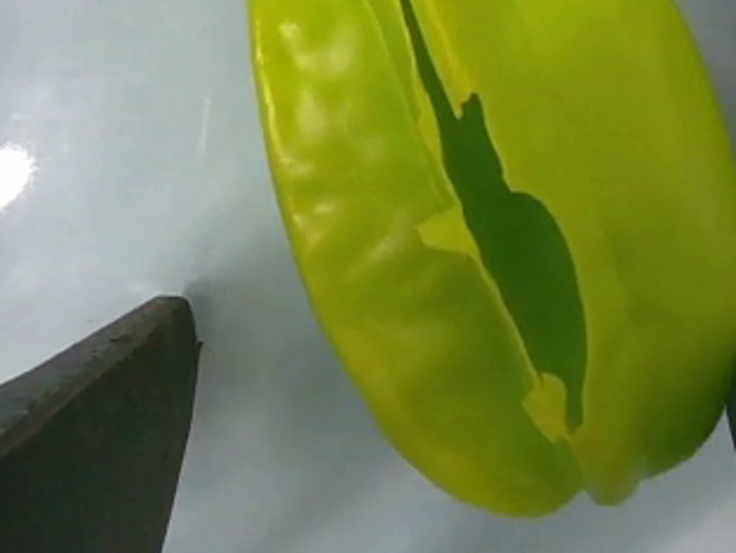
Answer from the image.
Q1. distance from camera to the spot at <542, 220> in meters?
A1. Close to 0.108 m.

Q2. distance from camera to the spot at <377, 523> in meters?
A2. Close to 0.169 m.

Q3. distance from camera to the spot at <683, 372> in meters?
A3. Close to 0.119 m.

